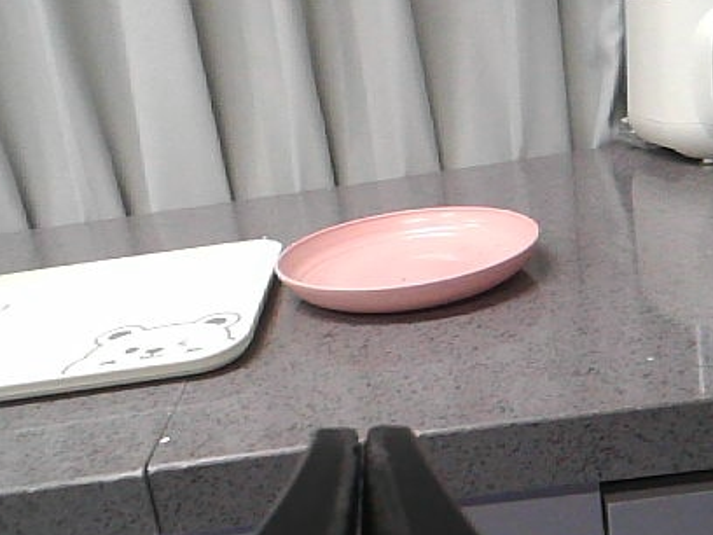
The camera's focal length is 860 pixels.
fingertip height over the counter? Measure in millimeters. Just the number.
146
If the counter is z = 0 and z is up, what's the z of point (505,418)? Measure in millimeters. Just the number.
0
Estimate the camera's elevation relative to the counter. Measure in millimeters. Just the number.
211
